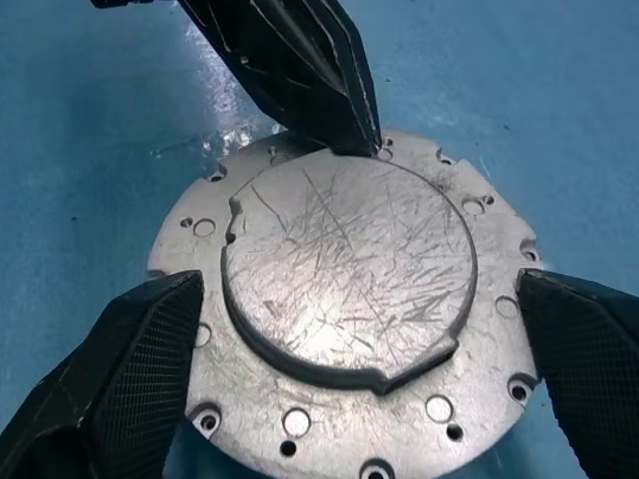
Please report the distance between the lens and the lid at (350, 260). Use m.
0.101 metres.
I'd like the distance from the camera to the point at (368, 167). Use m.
0.116 metres.
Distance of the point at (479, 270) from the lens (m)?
0.104 metres.
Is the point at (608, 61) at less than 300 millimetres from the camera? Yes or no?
Yes.
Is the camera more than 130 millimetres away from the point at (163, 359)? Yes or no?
No.
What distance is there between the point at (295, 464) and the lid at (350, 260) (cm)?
4.1 centimetres.
